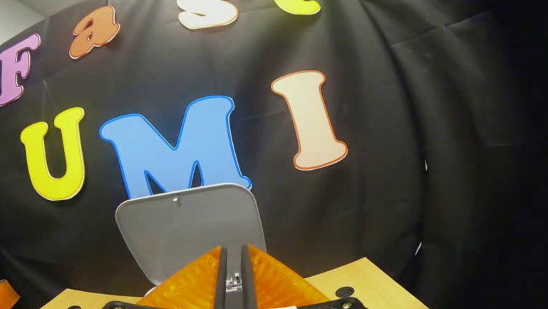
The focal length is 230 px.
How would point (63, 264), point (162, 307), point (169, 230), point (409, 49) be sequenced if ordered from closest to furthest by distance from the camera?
point (162, 307) → point (169, 230) → point (63, 264) → point (409, 49)

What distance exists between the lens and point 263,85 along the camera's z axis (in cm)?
58.0

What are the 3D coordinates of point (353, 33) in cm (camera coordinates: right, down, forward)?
(30.2, -47.2, 67.3)

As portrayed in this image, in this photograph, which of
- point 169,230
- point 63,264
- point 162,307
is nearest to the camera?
point 162,307

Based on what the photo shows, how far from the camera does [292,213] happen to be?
0.595 meters

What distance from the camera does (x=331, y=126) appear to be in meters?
0.626

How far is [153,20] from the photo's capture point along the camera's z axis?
1.652 ft

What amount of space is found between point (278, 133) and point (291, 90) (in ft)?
0.455

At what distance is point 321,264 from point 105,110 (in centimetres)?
80.5

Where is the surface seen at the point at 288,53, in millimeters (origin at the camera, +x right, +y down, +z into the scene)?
(53, -330, 610)

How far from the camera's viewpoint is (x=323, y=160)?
0.615m

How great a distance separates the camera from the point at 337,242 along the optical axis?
2.110 feet

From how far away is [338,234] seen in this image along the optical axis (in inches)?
25.26

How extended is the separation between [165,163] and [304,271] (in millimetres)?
538

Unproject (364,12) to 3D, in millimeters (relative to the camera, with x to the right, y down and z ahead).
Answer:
(396, -623, 698)

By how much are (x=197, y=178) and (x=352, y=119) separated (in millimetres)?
474

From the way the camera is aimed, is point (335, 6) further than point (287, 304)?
Yes

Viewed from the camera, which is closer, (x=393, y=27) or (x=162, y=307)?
(x=162, y=307)

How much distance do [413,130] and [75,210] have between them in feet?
3.528

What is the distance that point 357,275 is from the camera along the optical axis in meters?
0.610

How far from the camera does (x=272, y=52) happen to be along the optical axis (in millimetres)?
596

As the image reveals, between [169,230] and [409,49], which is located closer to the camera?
[169,230]

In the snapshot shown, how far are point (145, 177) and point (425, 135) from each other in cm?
84.4
